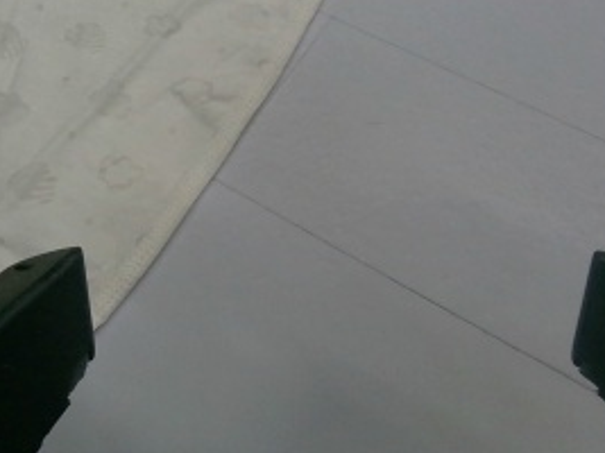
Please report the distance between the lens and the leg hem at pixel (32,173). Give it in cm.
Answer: 18.0 centimetres.
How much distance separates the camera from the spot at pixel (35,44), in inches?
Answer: 8.0 inches.
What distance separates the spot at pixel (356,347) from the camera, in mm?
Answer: 162 millimetres.
